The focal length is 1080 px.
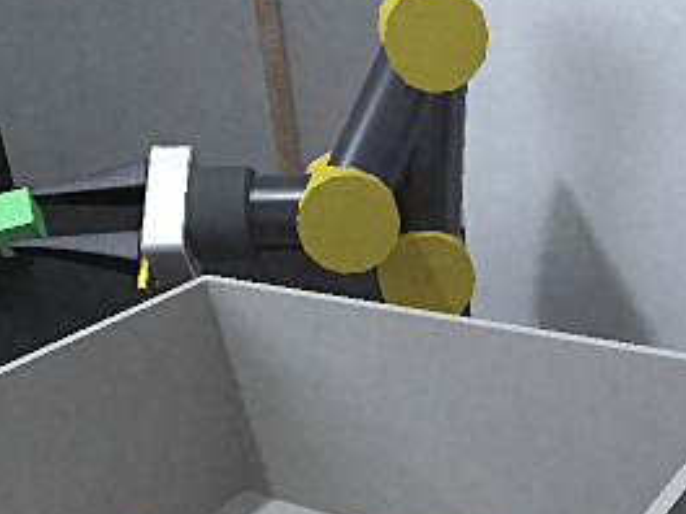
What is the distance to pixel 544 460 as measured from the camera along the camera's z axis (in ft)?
2.057

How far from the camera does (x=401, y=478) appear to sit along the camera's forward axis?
0.705m

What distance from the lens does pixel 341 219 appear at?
81.5 cm

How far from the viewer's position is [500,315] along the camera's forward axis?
1.056 m

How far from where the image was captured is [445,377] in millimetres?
654

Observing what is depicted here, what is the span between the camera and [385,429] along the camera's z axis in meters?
0.699
